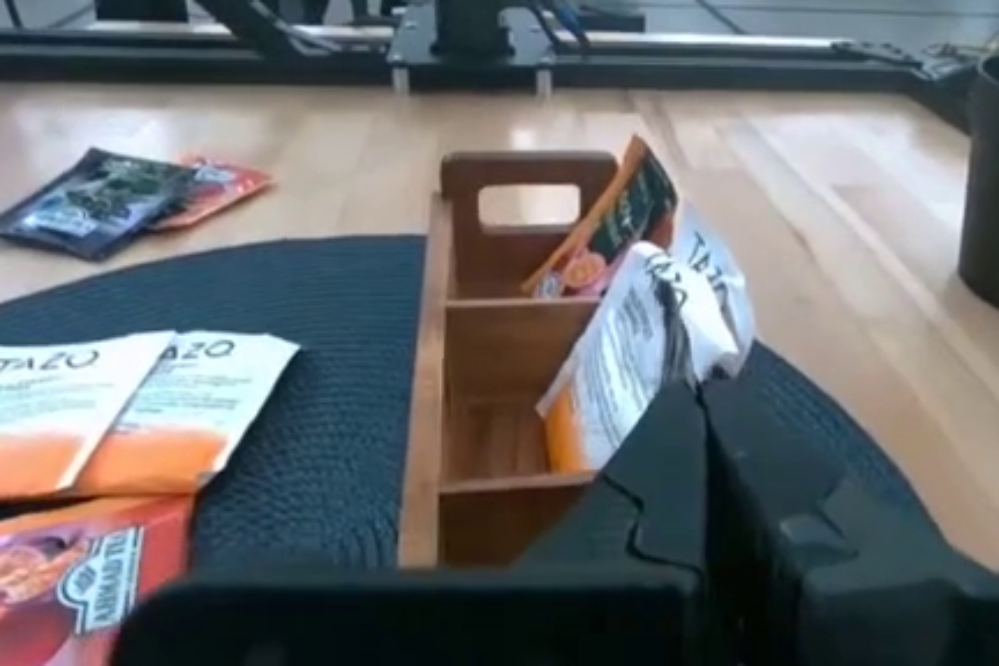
**Question:** How far forward until the jaws are level with the wooden tray at (x=484, y=491)? I need it in inches. Just the number.
**Answer:** 1.9

**Question:** What left-right and up-down translation of the end effector aligns it with the wooden tray at (x=484, y=491), leaving depth alone? I need it in inches.
**Answer:** 1.6 left; 1.7 down

